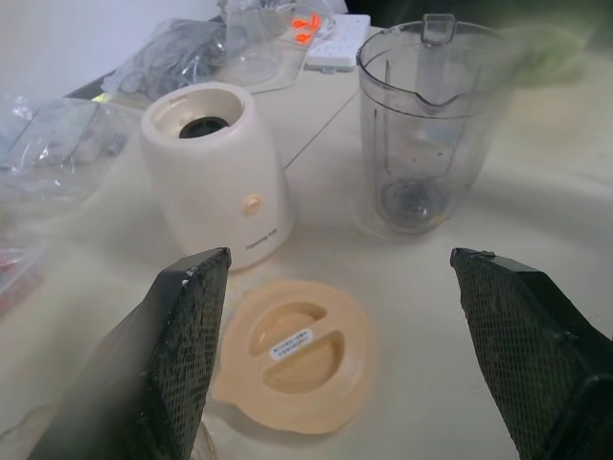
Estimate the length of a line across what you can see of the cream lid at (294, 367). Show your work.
True size ~ 12.3 cm
Edges: (281, 429), (314, 283)
Apparent size = sqrt((314 - 281)**2 + (429 - 283)**2) = 150 px
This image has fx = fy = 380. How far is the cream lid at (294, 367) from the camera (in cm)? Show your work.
Distance from the camera = focal length * true size / apparent size = 380 * 12.3 / 150 = 31.2 cm
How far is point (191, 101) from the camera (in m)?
0.353
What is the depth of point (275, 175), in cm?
35.8
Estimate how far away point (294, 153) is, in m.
0.501
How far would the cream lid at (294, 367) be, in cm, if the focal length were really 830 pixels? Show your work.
Distance from the camera = focal length * true size / apparent size = 830 * 12.3 / 150 = 68.1 cm
